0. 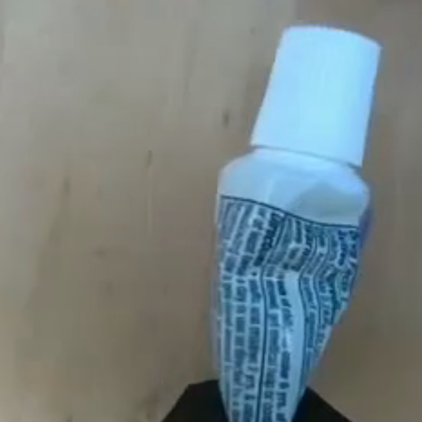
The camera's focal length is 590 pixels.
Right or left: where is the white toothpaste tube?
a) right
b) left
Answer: a)
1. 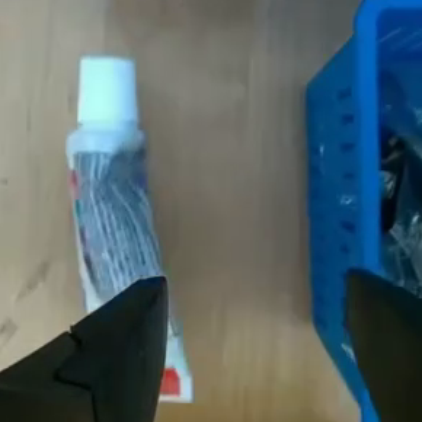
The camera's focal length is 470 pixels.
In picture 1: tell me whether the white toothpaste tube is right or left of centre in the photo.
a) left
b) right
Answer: a)
